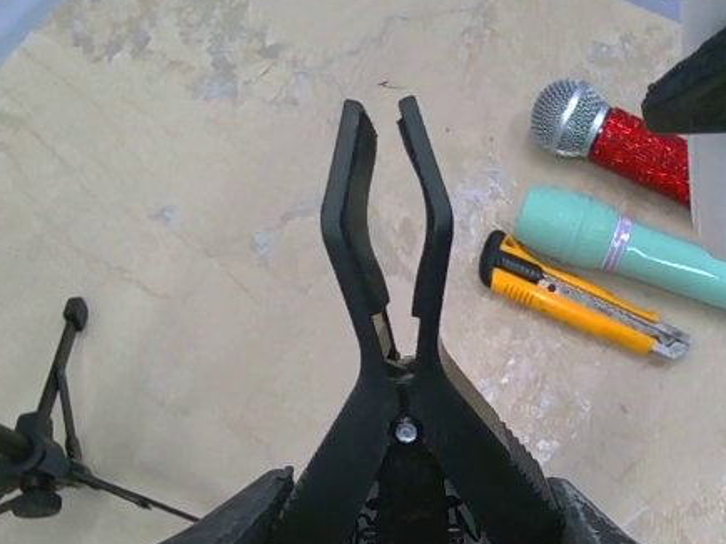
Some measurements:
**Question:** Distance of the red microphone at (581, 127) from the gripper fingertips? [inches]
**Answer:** 15.1 in.

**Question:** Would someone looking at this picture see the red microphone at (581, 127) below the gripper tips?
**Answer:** No.

